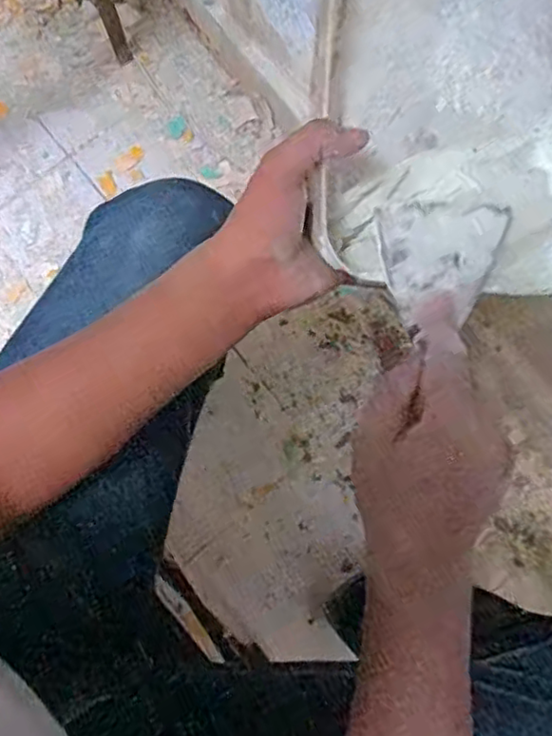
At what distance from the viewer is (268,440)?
983 millimetres

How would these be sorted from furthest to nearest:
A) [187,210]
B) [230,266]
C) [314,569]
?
1. [314,569]
2. [187,210]
3. [230,266]

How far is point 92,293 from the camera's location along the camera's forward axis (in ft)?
1.444

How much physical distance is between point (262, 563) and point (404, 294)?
25.70 inches

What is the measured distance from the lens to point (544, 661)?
503mm

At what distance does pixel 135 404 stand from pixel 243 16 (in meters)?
0.738

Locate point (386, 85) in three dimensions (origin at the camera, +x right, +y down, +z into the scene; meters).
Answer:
(0.070, -0.185, 0.408)

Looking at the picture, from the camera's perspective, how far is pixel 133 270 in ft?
1.421

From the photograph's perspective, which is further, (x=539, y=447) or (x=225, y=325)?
(x=539, y=447)

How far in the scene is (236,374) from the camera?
1.000m

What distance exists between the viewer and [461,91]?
421mm

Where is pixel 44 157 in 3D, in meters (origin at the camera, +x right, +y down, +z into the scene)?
(-0.391, -0.357, 0.990)

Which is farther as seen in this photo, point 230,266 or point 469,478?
point 469,478

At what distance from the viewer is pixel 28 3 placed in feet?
3.246

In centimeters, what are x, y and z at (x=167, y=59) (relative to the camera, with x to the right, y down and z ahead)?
(-18.6, -53.4, 102.3)

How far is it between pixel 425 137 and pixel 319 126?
108 millimetres

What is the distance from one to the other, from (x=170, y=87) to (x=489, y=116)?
0.732 m

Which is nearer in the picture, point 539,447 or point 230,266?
point 230,266

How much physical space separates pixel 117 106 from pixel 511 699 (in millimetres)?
950

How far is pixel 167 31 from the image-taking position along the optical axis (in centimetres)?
102.1

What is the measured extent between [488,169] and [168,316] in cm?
23.5

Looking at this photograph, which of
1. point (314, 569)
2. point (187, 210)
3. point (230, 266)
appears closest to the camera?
point (230, 266)

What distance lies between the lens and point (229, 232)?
1.219 feet
